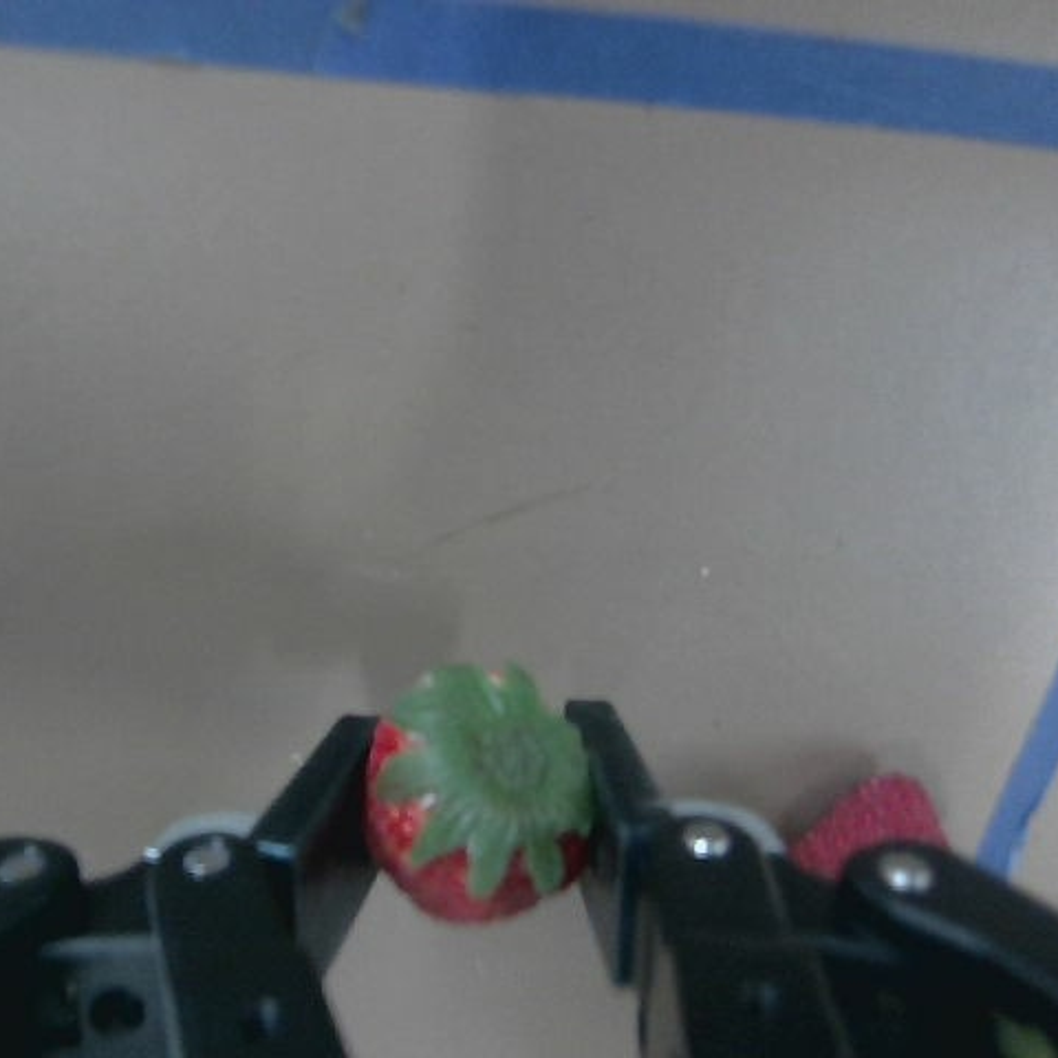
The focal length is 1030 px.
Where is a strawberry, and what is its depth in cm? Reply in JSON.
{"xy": [477, 776], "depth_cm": 12.9}
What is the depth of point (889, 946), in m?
0.098
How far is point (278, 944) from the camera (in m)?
0.091
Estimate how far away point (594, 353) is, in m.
0.163
